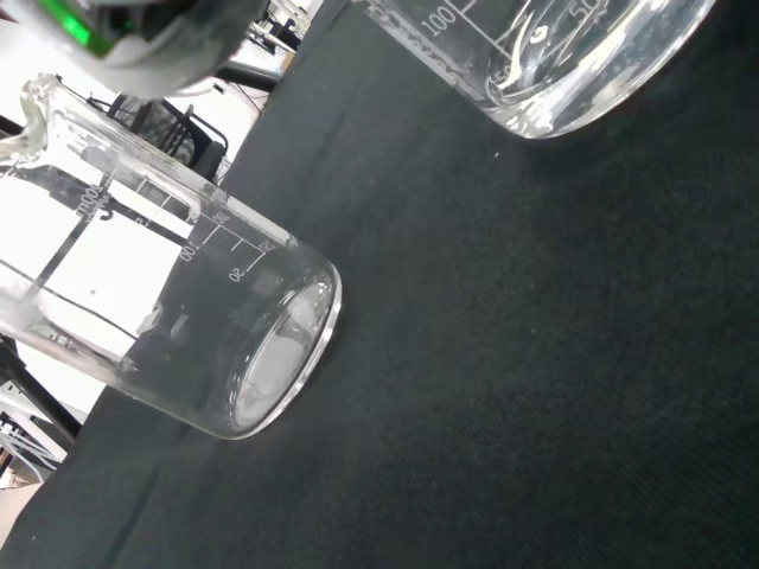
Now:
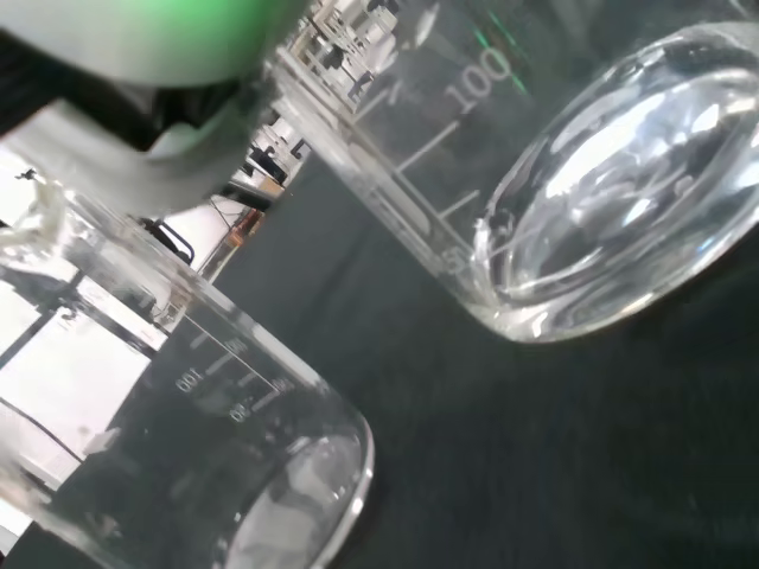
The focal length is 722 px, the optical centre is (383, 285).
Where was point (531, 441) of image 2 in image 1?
[446, 264]
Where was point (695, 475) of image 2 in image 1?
[540, 269]
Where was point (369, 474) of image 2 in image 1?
[336, 309]
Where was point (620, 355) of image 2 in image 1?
[511, 185]
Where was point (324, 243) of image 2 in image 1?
[317, 118]
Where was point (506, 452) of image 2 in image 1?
[430, 275]
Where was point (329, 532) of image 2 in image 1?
[307, 356]
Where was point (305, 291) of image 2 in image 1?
[301, 165]
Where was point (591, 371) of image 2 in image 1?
[491, 202]
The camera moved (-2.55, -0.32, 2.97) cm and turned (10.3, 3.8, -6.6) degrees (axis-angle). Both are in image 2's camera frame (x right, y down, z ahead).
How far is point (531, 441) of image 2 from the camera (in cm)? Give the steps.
Same point in image 1: (446, 264)
Lens distortion: small
With the camera's turn undone = (446, 264) rotated by (-10.3, -3.8, 6.6) degrees = (393, 399)
Parallax in x = 393 − 531 = -138 px
Pixels from centre = 393 − 383 = 10 px
Depth = (focal length × move right − pixels from centre × move ahead) ÷ parallax = (722 × (-2.55) − 10 × 2.97) ÷ (-138) = (-1841.1 − 29.7) ÷ (-138) = -1870.8 ÷ (-138) = 13.6 cm
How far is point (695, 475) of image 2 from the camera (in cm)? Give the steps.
Same point in image 1: (540, 269)
Lens distortion: small
With the camera's turn undone = (540, 269) rotated by (-10.3, -3.8, 6.6) degrees = (486, 414)
Parallax in x = 486 − 695 = -209 px
Pixels from centre = 486 − 383 = 103 px
Depth = (focal length × move right − pixels from centre × move ahead) ÷ parallax = (722 × (-2.55) − 103 × 2.97) ÷ (-209) = (-1841.1 − 305.91) ÷ (-209) = -2147.01 ÷ (-209) = 10.3 cm
